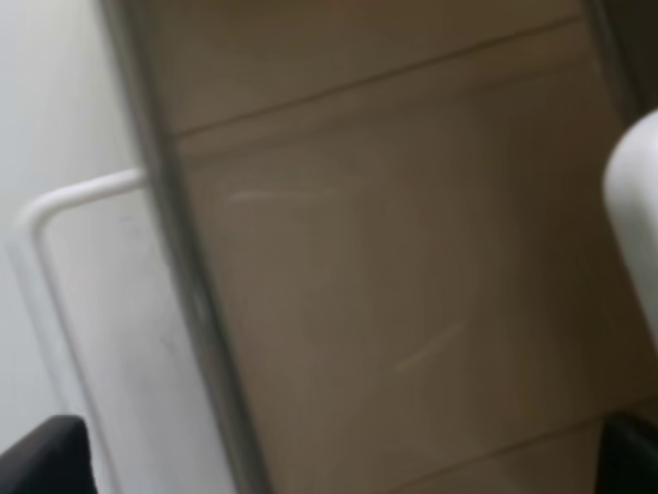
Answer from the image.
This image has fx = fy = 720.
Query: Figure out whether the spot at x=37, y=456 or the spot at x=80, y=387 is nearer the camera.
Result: the spot at x=37, y=456
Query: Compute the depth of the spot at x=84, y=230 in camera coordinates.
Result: 23 cm
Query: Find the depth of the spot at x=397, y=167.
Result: 22 cm
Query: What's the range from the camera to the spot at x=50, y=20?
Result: 22 cm
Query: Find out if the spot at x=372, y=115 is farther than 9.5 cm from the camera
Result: yes
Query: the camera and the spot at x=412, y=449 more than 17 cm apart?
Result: yes
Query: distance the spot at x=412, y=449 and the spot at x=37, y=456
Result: 15 cm
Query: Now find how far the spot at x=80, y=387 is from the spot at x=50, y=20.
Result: 11 cm
